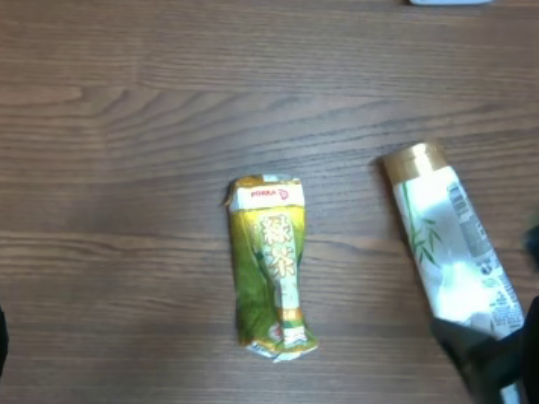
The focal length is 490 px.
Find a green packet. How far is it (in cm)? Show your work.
Pixel: (268, 209)
Endpoints: (263, 176), (279, 360)
Apparent size = √((279 − 263)² + (360 − 176)²) = 185 px
Actual size ≈ 13.6 cm
Distance from the camera = focal length × actual size ÷ apparent size = 490 × 13.6 ÷ 185 = 36.0 cm
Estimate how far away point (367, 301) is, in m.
0.41
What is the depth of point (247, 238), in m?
0.37
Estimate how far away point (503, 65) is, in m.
0.45
